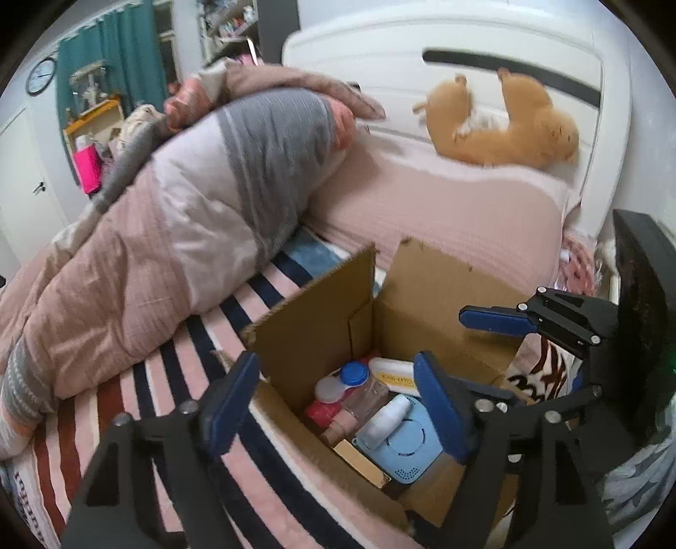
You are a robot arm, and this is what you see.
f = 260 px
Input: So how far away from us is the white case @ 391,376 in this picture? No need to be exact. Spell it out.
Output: twenty-six centimetres
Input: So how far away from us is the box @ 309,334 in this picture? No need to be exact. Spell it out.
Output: twenty-one centimetres
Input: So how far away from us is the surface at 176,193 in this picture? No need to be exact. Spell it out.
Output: thirty-one centimetres
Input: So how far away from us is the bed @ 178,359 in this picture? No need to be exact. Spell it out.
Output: thirty-five centimetres
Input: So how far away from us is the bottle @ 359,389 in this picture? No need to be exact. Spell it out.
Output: twenty-six centimetres
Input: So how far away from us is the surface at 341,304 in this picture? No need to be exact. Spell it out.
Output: twenty-two centimetres
